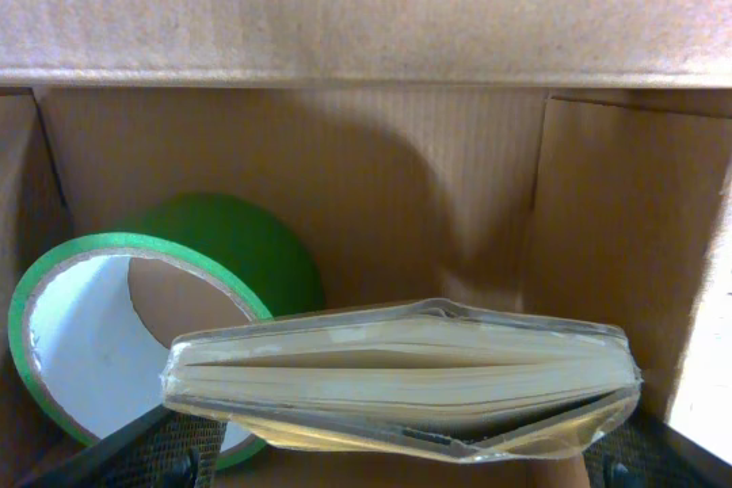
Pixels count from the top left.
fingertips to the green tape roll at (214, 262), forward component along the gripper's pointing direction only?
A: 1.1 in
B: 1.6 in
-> B: 1.6 in
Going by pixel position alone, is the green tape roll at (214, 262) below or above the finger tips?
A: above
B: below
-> A: above
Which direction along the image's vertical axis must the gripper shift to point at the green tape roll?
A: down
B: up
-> B: up
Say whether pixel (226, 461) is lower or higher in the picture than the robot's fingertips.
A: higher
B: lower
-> B: lower
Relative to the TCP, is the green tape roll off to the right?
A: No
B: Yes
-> A: No
